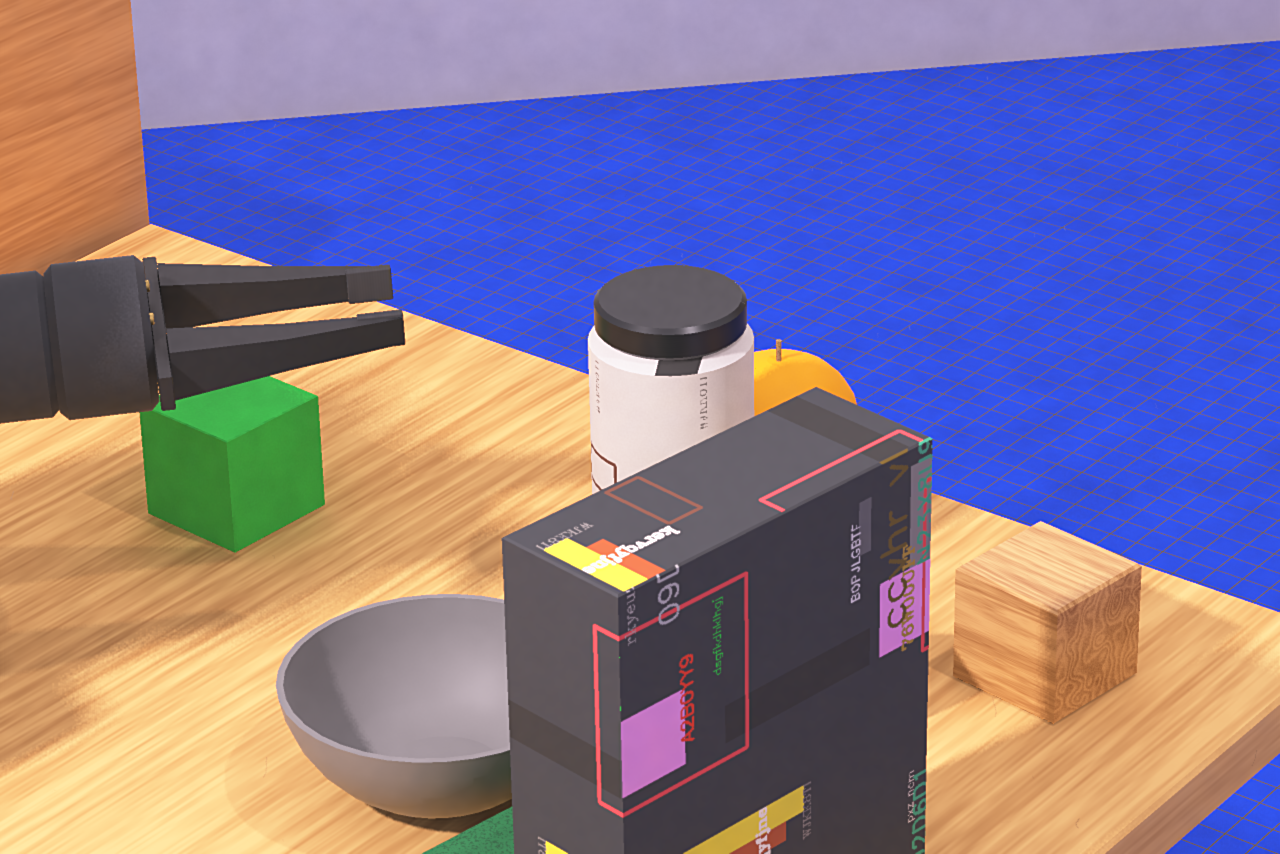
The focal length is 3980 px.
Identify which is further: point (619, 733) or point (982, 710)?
point (982, 710)

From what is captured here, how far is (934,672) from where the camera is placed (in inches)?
67.15

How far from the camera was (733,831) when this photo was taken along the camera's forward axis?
1.469 meters

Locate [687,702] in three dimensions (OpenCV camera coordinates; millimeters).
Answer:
(17, 99, 1424)

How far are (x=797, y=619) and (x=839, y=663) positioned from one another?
36mm

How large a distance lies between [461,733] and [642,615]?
289 mm

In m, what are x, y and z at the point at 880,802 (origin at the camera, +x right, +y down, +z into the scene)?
(0.092, 0.144, 1.529)

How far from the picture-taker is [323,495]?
1.842 meters

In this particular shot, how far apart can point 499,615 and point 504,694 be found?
3.3 cm

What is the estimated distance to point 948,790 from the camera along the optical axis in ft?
5.330

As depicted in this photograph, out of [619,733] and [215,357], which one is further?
[215,357]

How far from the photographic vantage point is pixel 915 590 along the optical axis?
149.9 cm

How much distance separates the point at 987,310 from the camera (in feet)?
13.007

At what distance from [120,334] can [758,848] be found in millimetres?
347

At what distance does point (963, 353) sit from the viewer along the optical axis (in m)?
3.883

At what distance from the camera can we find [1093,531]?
356.9 cm

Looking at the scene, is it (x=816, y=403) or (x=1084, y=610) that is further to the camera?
(x=1084, y=610)
